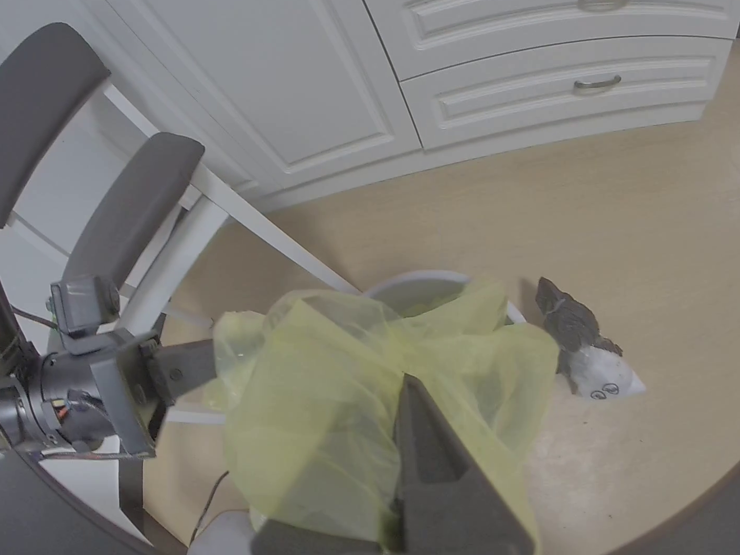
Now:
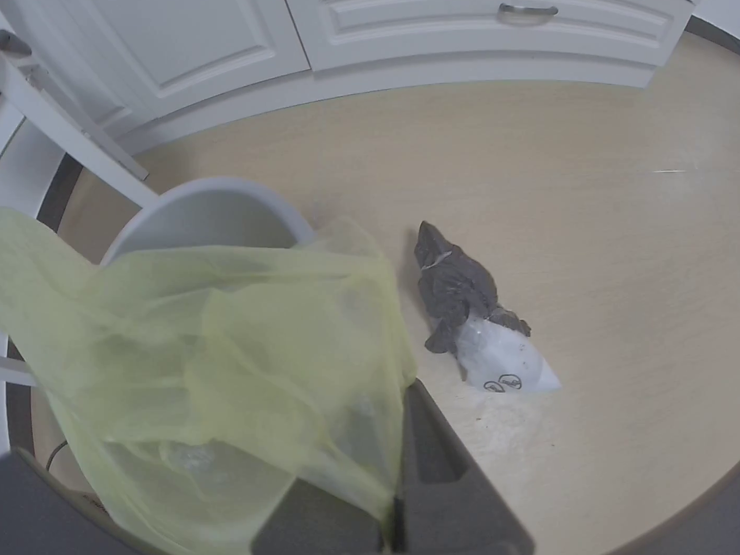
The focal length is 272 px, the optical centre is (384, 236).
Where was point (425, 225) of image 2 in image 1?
[542, 280]
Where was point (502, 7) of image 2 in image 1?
[575, 84]
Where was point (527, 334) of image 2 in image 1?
[620, 354]
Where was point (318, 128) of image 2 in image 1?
[432, 196]
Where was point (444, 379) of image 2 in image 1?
[559, 393]
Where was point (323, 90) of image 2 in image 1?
[431, 162]
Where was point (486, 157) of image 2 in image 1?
[576, 213]
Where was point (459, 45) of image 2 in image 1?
[543, 118]
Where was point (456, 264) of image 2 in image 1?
[570, 308]
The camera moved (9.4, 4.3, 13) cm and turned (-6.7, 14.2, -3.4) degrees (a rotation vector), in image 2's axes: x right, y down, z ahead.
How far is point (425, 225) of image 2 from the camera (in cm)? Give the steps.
Same point in image 1: (542, 280)
Lens distortion: too large to triangulate
Depth by eye ≈ 30.4 cm
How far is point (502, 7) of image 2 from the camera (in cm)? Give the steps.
Same point in image 1: (575, 84)
Lens distortion: too large to triangulate
Depth by eye ≈ 35.1 cm
